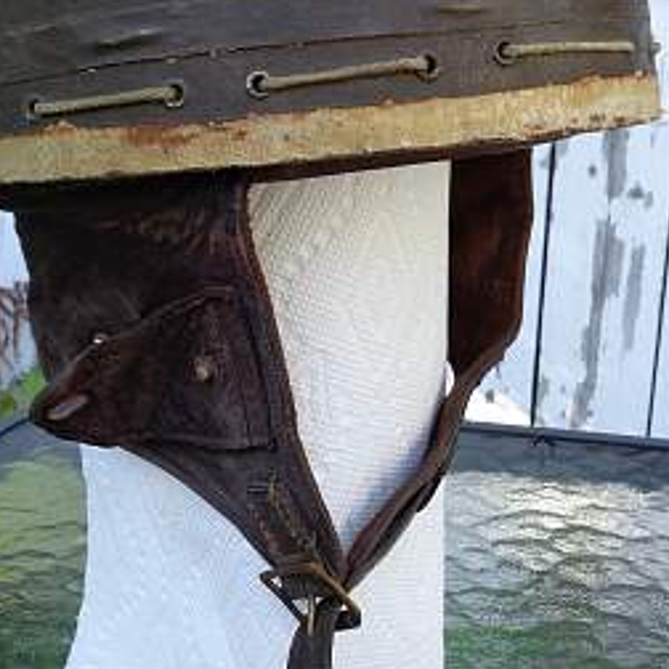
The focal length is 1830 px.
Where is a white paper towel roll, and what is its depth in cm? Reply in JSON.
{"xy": [203, 574], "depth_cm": 72.4}
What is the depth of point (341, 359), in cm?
69.3
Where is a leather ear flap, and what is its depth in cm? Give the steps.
Position in the image: (165, 380)
Edge pixels: (30, 410), (256, 362)
Size in pixels = √((256 − 30)² + (410 − 362)²) = 231 px
Real size ≈ 8.2 cm
Depth = focal length × real size / size in pixels = 1830 × 8.2 / 231 = 65.0 cm
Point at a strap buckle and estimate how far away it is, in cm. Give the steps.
Position in the image: (309, 590)
Edge pixels: (266, 569), (359, 619)
Size in pixels = √((359 − 266)² + (619 − 569)²) = 106 px
Real size ≈ 3.8 cm
Depth = focal length × real size / size in pixels = 1830 × 3.8 / 106 = 65.6 cm
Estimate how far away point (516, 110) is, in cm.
59.8
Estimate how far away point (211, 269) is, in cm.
62.6
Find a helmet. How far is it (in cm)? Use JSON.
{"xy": [245, 43], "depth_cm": 57.2}
